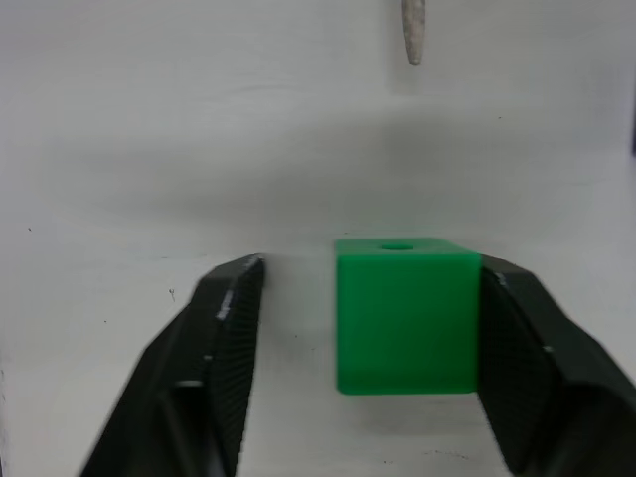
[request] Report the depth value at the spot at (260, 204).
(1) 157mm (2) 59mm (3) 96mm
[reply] 3
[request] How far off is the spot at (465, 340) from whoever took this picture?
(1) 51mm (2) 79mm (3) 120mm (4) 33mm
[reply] 2
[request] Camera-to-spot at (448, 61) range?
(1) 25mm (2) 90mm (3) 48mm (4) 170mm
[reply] 2
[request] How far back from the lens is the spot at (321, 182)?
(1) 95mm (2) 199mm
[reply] 1
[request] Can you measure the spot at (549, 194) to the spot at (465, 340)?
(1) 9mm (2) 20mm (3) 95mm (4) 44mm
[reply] 4
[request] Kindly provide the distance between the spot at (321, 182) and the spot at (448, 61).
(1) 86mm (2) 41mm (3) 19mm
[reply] 2
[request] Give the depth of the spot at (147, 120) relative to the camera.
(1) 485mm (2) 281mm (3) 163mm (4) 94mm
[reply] 4
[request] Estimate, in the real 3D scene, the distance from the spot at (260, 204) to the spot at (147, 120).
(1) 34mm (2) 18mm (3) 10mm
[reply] 1
